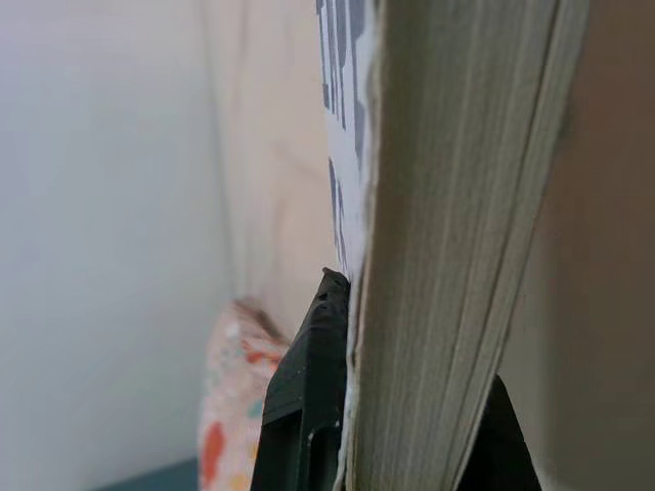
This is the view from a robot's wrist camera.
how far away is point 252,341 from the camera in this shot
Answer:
The camera sees point 252,341 at a depth of 24 inches.
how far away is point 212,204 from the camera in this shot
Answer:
The camera sees point 212,204 at a depth of 36 inches.
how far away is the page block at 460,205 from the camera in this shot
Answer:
The camera sees the page block at 460,205 at a depth of 2 inches.
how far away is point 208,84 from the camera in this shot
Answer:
The camera sees point 208,84 at a depth of 35 inches.
